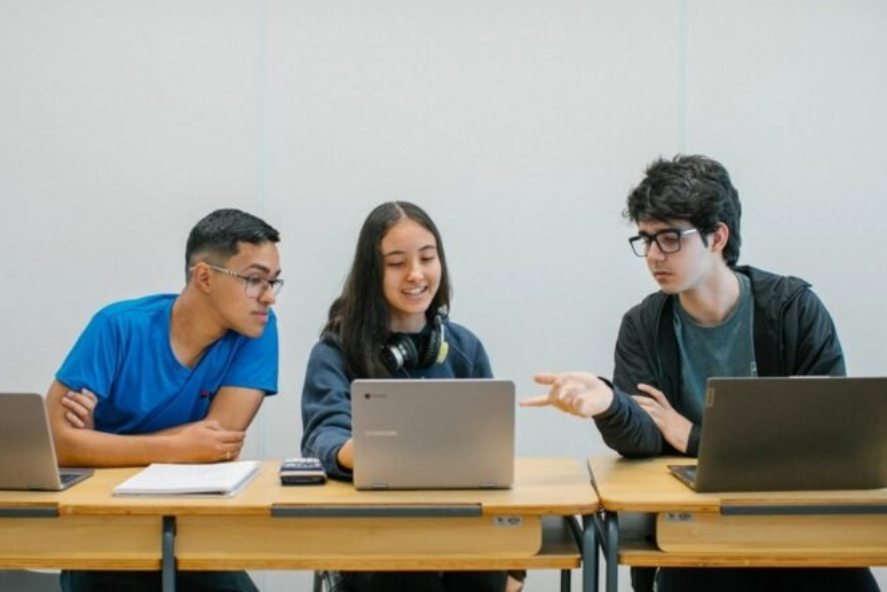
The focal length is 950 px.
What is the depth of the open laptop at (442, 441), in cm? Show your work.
Endpoints: (351, 434), (515, 434)
True size ≈ 32.2 cm
Size in pixels = 515 - 351 = 164 px
Distance = focal length · true size / size in pixels = 950 · 32.2 / 164 = 186.5 cm
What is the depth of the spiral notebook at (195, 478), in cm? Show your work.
Endpoints: (118, 484), (252, 478)
True size ≈ 28.4 cm
Size in pixels = √((252 - 118)² + (484 - 478)²) = 134 px
Distance = focal length · true size / size in pixels = 950 · 28.4 / 134 = 201.3 cm
